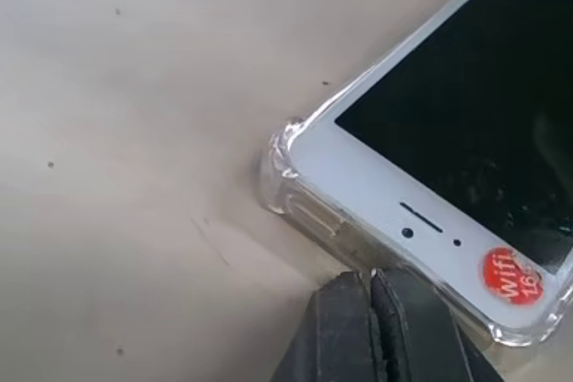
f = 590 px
Edge to edge, the round red sticker spans 0.011 m.
The round red sticker is at a depth of 0.103 m.
The actual distance between the phone at pixel column 490, row 149 and the round red sticker at pixel column 514, row 281 is close to 0.029 m.
